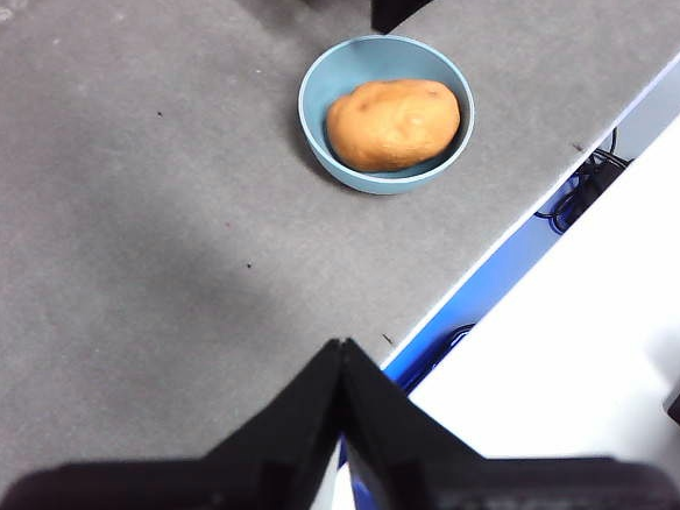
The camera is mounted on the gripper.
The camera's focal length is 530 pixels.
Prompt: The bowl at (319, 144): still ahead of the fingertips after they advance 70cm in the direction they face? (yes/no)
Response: No.

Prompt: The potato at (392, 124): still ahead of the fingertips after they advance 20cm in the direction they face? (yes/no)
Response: Yes.

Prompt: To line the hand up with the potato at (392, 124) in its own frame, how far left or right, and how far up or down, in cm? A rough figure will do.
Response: Shift 3cm to the right and 3cm up.

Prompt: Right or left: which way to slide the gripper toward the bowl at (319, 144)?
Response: Left!

